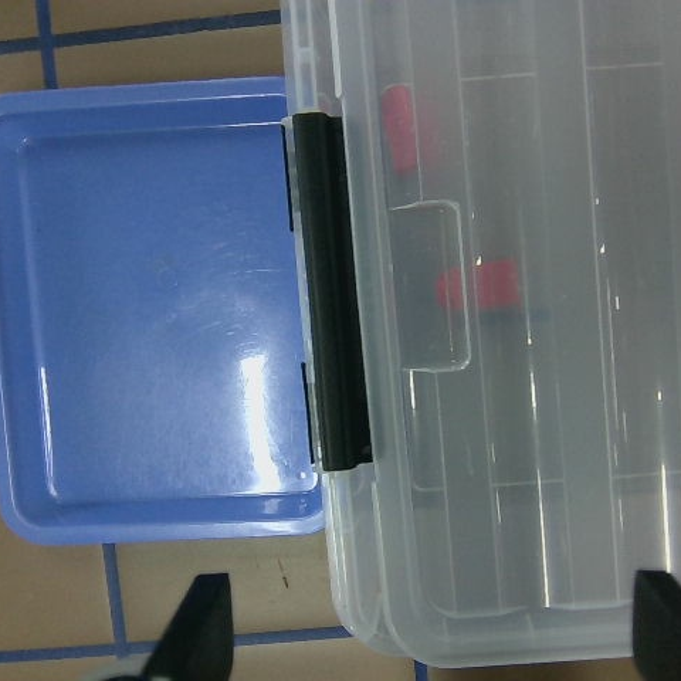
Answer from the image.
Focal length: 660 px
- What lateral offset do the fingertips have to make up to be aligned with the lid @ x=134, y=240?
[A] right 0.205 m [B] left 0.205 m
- [B] left 0.205 m
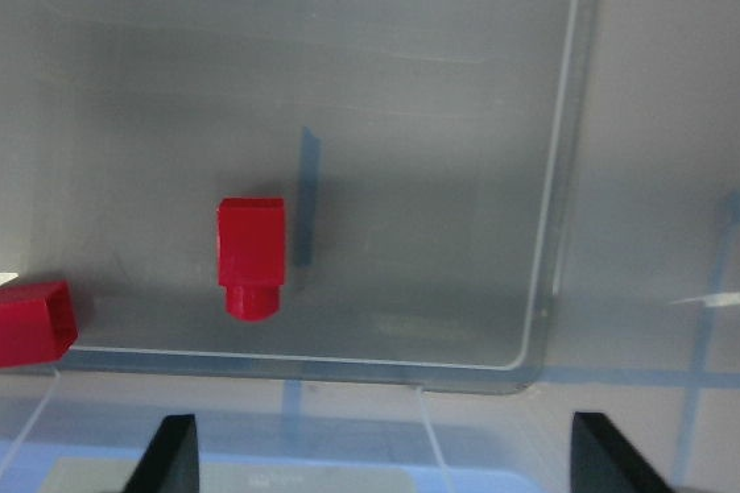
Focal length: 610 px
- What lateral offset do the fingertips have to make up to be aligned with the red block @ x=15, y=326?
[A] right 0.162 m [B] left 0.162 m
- [B] left 0.162 m
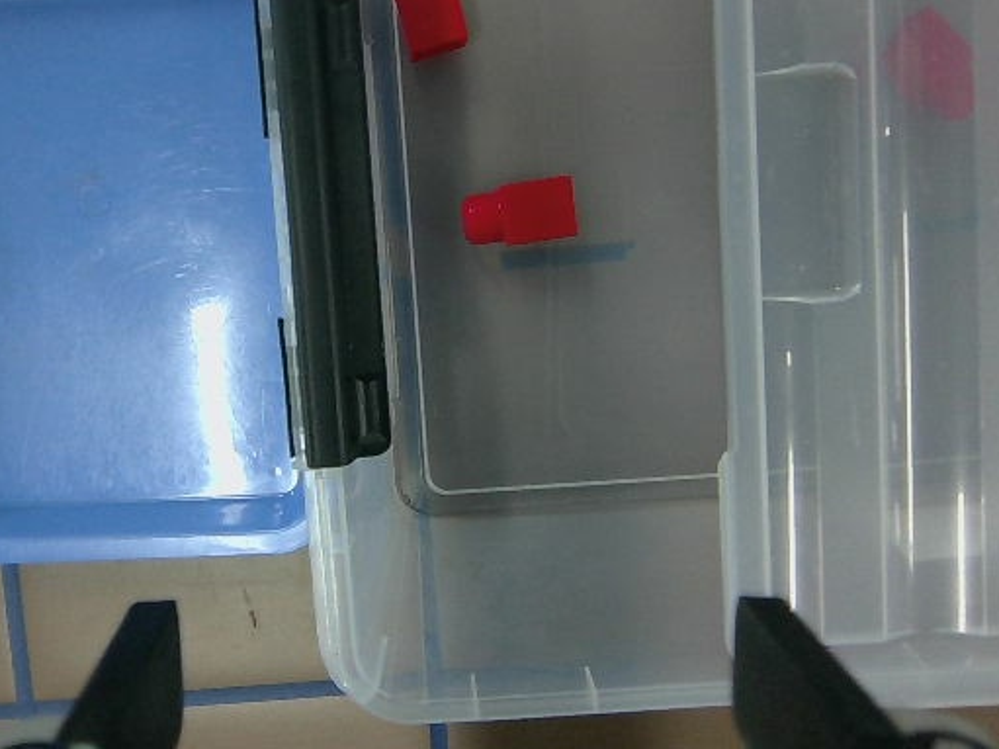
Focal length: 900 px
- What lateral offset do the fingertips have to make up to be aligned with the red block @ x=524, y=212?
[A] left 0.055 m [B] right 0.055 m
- [B] right 0.055 m
